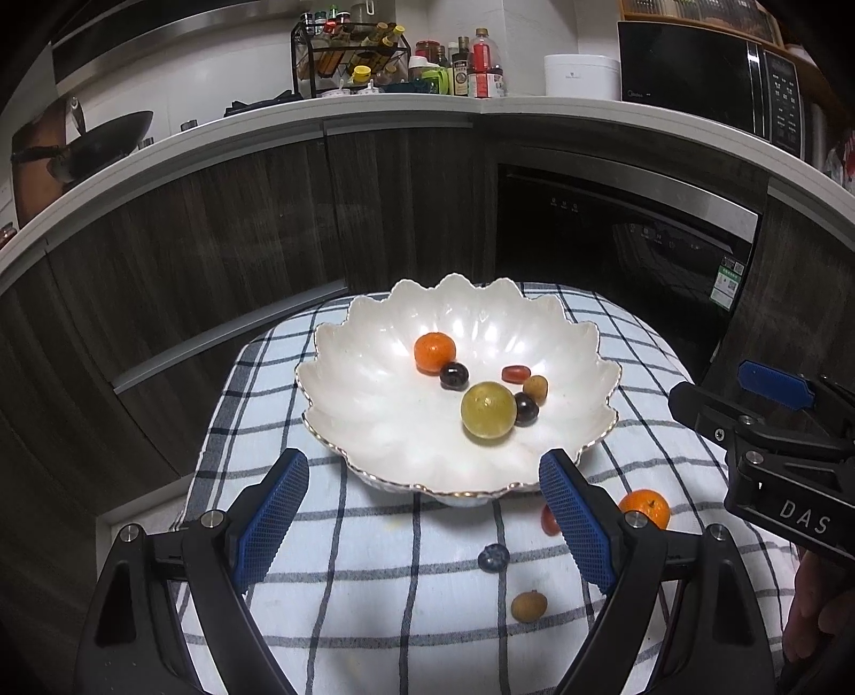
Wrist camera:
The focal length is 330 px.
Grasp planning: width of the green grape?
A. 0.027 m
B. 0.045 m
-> B. 0.045 m
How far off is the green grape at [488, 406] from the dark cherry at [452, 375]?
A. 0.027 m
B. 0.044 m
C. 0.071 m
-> C. 0.071 m
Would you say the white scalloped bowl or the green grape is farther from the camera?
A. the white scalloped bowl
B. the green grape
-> A. the white scalloped bowl
